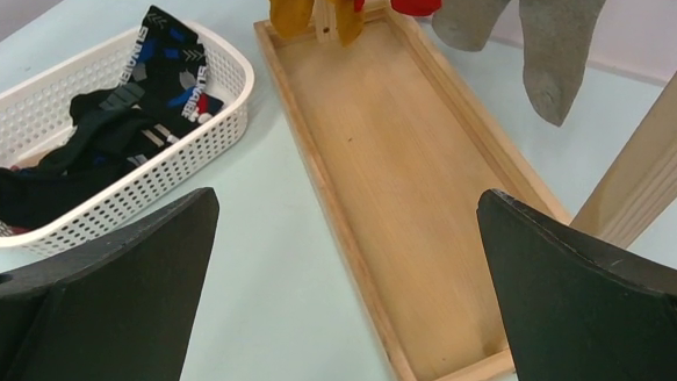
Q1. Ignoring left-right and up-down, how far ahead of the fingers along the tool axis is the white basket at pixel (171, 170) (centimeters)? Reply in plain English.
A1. 22.9 centimeters in the pointing direction.

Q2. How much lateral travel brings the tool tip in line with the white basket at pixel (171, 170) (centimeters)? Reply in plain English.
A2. Roughly 20.8 centimeters left.

